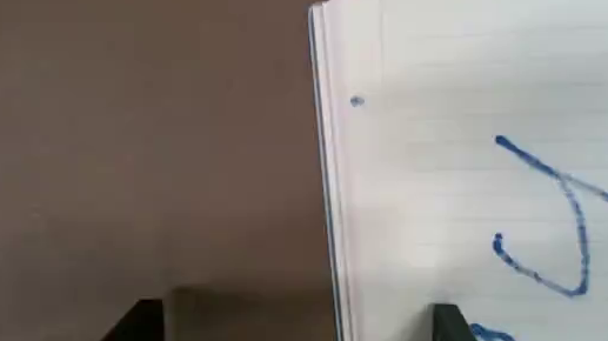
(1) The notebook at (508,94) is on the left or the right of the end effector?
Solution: right
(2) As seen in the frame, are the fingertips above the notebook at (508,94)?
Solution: no
